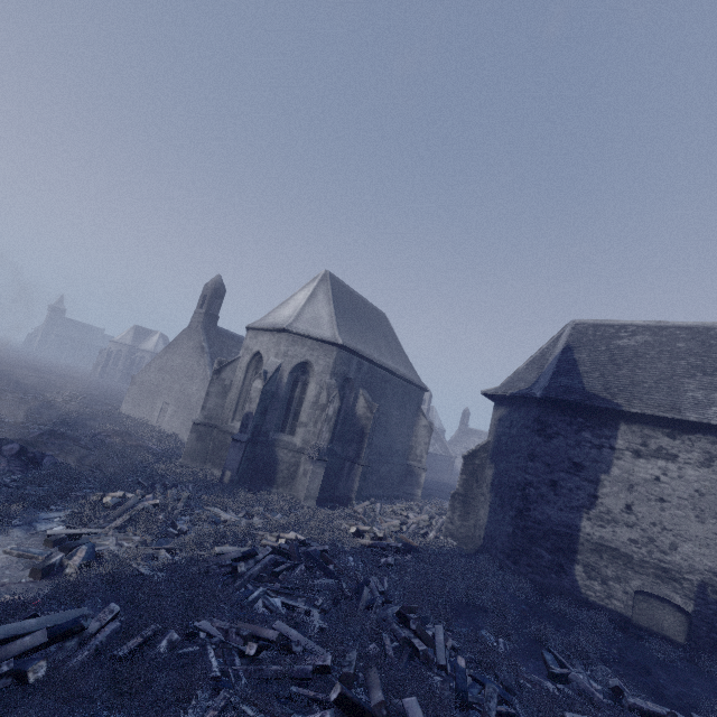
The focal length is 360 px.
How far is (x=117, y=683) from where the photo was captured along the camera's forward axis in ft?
15.7

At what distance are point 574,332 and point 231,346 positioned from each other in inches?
971

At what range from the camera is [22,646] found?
4500 mm

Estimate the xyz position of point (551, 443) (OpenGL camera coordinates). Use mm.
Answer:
(7488, -3277, -13891)

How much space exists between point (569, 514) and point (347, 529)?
26.3 ft

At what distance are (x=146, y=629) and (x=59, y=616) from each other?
122 centimetres

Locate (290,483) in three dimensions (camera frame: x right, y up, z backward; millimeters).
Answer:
(-3093, -5700, -16359)

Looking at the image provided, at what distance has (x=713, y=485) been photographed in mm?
11109

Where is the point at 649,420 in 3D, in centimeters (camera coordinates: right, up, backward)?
(1007, -215, -1241)

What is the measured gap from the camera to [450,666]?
700 centimetres

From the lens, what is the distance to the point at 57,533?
8.01 m

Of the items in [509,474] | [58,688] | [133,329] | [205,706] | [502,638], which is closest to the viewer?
[58,688]

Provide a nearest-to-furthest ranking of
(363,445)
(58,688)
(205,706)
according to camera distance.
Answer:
1. (58,688)
2. (205,706)
3. (363,445)

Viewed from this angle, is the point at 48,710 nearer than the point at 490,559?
Yes

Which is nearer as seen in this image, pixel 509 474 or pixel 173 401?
pixel 509 474

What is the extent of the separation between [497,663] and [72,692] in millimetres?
7355

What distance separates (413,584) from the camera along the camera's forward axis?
387 inches

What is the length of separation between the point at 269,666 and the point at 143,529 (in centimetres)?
535

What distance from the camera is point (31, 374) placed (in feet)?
141

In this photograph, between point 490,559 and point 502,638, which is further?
point 490,559

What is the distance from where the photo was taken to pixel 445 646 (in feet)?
24.2

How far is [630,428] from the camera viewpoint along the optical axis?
1265 cm

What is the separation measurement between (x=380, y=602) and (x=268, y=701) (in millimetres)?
3792
